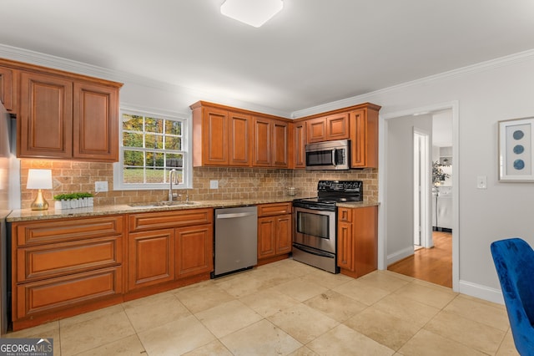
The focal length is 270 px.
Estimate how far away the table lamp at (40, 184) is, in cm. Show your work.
Endpoints: (39, 168), (39, 210)
Real size ~ 39.9 cm
Size in pixels = 210 - 168 = 42 px
Distance = focal length * real size / size in pixels = 270 * 39.9 / 42 = 256.5 cm
